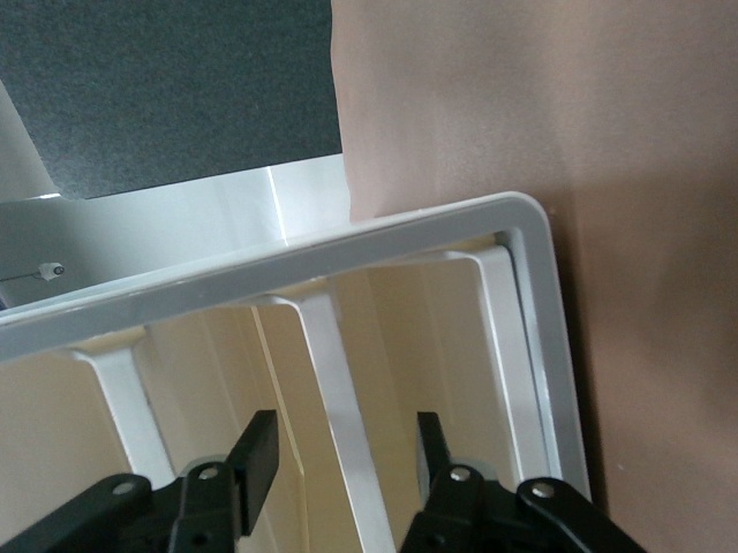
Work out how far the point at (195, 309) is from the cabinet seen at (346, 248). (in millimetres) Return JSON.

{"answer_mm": 51}

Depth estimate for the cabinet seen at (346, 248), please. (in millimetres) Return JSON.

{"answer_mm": 144}

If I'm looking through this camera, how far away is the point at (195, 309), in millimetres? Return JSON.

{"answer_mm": 138}

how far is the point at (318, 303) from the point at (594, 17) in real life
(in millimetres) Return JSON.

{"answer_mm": 118}

